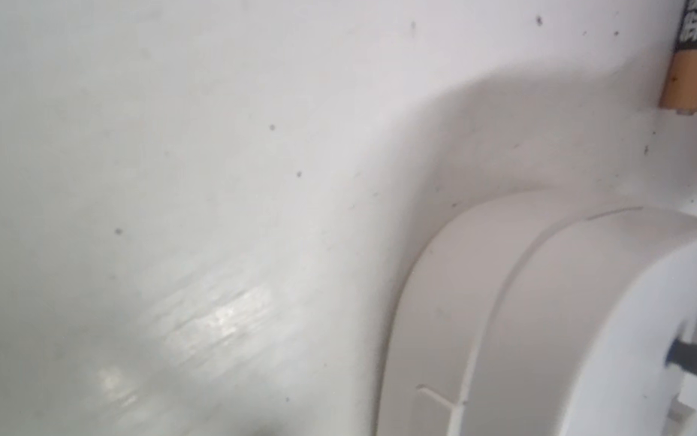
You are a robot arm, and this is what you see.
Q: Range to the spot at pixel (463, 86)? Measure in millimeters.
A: Roughly 103 mm
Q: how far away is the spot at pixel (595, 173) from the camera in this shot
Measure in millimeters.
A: Roughly 153 mm
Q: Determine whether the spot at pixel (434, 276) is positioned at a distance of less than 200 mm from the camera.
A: Yes
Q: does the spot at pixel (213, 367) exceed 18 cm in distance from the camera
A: No
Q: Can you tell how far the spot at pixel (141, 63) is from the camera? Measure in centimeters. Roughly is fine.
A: Roughly 6 cm
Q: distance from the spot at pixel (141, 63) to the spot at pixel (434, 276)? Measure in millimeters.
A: Roughly 65 mm
